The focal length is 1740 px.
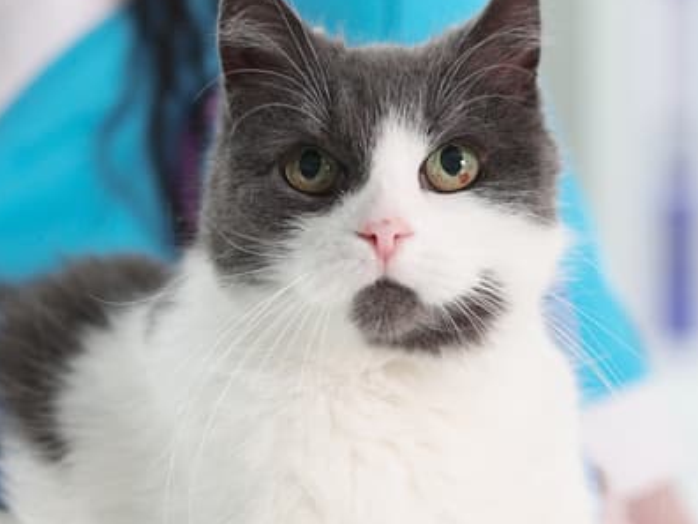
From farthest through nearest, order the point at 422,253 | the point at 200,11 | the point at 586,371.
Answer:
the point at 200,11
the point at 586,371
the point at 422,253

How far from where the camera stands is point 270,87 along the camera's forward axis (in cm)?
90

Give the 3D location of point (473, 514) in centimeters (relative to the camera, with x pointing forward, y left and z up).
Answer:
(93, -7, -13)

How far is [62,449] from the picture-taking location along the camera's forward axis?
100 cm

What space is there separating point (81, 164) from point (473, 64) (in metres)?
0.60

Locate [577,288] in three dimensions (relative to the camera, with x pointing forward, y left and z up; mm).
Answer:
(1162, -153, -18)

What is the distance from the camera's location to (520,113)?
93 centimetres

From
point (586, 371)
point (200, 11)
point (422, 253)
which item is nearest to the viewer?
point (422, 253)

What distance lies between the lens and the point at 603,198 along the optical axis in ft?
10.7

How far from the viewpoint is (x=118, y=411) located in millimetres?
995

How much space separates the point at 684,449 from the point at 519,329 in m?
2.17

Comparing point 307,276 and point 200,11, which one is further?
point 200,11

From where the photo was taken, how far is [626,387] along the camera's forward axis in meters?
1.32

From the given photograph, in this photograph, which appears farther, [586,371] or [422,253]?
[586,371]

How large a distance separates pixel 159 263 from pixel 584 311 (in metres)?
0.29

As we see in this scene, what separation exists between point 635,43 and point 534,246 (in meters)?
2.32

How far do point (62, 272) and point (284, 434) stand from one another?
265 mm

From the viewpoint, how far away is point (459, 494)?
3.03ft

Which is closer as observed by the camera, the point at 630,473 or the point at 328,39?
the point at 328,39

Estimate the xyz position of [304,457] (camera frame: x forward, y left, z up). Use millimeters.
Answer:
(913, 23, -103)

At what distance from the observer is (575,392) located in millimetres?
997

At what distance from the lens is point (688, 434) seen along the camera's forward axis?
121 inches

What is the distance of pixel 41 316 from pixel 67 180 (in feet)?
1.27
